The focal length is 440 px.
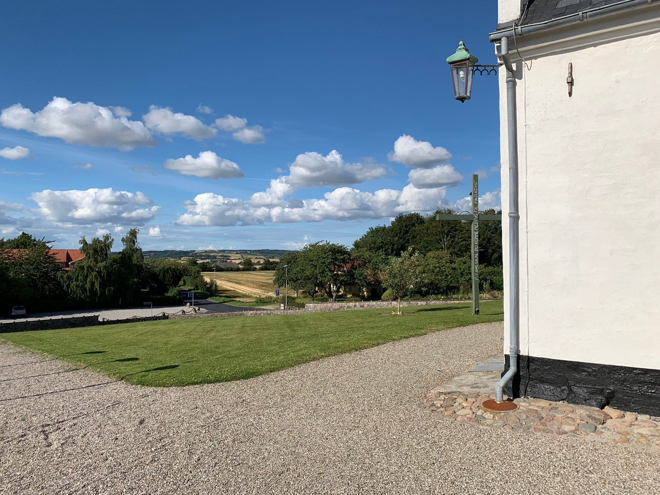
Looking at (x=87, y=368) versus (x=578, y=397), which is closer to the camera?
(x=578, y=397)

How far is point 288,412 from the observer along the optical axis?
6473 millimetres

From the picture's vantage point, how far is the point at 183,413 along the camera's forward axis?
6618mm

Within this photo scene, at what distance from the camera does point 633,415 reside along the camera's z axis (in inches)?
218

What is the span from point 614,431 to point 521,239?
8.73 ft

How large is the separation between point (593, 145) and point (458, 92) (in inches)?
83.7

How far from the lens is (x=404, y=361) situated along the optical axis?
9.70m

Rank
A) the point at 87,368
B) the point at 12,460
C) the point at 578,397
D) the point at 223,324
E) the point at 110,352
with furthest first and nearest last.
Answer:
the point at 223,324 → the point at 110,352 → the point at 87,368 → the point at 578,397 → the point at 12,460

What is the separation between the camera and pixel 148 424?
242 inches

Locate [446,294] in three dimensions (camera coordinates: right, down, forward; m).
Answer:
(10.55, 4.26, 39.87)

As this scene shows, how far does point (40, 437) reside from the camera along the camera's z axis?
5.80 meters

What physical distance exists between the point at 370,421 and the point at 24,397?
21.6ft

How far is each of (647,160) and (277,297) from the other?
5154 centimetres

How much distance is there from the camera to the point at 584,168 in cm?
593

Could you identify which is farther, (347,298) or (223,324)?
(347,298)

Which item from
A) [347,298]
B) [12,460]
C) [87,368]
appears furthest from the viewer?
[347,298]

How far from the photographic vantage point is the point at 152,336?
19.4 meters

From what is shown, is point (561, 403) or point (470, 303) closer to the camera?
point (561, 403)

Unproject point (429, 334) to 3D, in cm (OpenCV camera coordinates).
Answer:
(306, 266, 1346)

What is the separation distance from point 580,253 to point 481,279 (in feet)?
114

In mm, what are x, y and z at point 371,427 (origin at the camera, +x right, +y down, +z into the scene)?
(542, 2339, 5718)

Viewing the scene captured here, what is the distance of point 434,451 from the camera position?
4.89 metres

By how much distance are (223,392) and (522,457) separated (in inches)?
198
